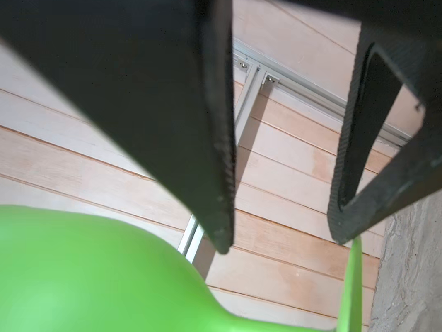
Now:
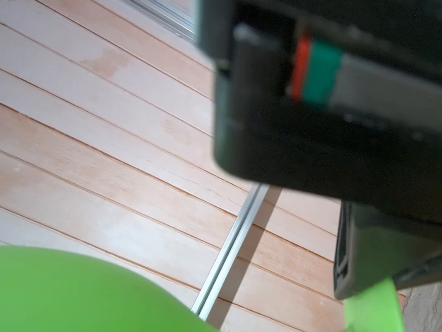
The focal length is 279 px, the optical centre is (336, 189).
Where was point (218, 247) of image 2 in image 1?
[182, 230]
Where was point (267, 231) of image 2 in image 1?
[235, 209]
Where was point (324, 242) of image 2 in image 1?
[295, 215]
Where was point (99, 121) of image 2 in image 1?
[26, 103]
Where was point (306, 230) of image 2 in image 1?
[275, 204]
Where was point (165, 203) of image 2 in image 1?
[117, 189]
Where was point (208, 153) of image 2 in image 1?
hidden
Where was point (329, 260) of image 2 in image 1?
[302, 231]
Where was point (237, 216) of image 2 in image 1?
hidden
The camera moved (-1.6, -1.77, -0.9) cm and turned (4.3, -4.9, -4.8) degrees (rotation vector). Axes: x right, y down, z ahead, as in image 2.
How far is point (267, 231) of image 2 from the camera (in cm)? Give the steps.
Same point in image 1: (235, 209)
Lens distortion: small
Corrected for the turn = (235, 209) rotated by (-4.3, 4.9, 4.8) degrees = (258, 222)
Disparity in x = 258 - 267 = -9 px, too small to triangulate
Estimated depth ≈ 56.0 cm
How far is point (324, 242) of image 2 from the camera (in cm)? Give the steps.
Same point in image 1: (295, 215)
Lens distortion: small
Corrected for the turn = (295, 215) rotated by (-4.3, 4.9, 4.8) degrees = (316, 233)
Disparity in y = 233 - 242 = -9 px, too small to triangulate
Estimated depth ≈ 59.2 cm
